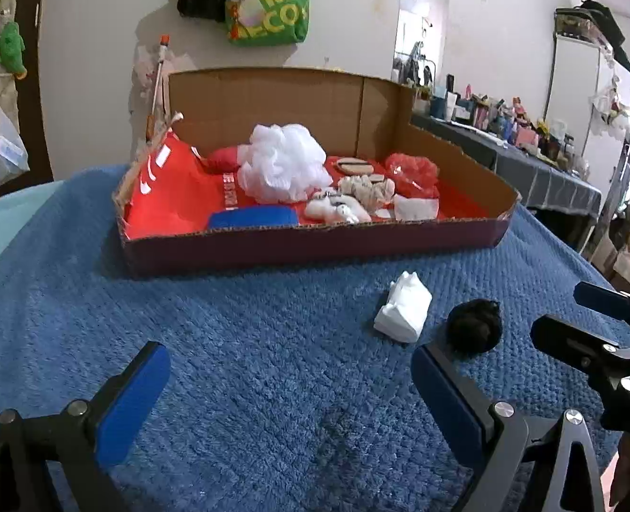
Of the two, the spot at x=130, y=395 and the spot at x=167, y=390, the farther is the spot at x=167, y=390.
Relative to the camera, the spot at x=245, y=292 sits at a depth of 19.3 centimeters.
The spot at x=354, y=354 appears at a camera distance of 16.4 centimeters.
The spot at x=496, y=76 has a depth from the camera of 126.1 centimeters.
